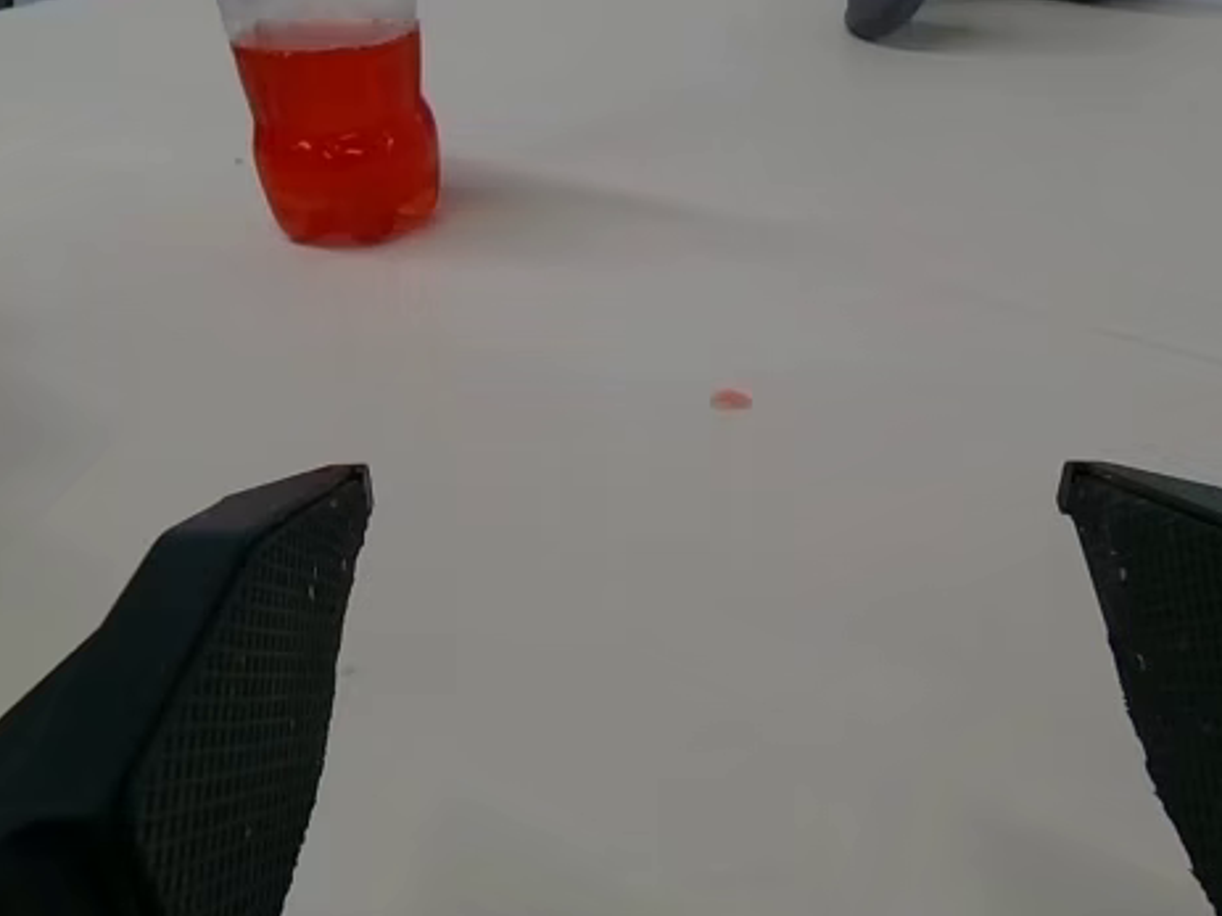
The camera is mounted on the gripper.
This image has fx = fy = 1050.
1. Report the depth value at the red-orange drink @ 347,135. I need it in millimeters. Return JSON.
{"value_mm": 322}
2. Ignore everything else; how wide is the red-orange drink @ 347,135? I need it in millimeters. Return JSON.
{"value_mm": 56}
